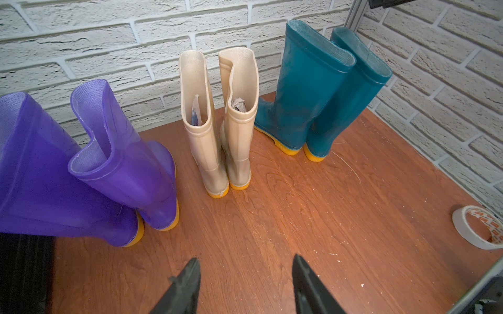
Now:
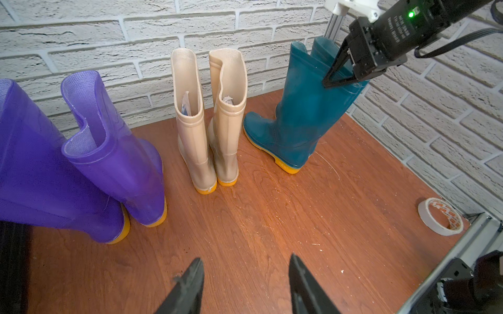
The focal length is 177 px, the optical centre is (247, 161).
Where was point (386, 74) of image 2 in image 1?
[417, 64]
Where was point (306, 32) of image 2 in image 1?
[325, 22]
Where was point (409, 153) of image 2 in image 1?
[442, 154]
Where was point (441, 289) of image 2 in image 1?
[479, 311]
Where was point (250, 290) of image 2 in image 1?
[262, 301]
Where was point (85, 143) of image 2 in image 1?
[93, 157]
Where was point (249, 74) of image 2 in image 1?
[263, 71]
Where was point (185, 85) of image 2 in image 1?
[193, 89]
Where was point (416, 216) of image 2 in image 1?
[450, 226]
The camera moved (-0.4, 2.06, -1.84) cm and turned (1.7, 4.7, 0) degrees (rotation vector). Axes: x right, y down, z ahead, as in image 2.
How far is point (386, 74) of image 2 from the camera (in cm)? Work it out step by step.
Match in image 1: (417, 64)
Lens distortion: small, but non-square pixels can throw off triangulation
Estimated depth ≈ 60.3 cm
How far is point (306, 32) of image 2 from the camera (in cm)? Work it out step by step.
Match in image 1: (325, 22)
Lens distortion: small, but non-square pixels can throw off triangulation
Estimated depth ≈ 67.1 cm
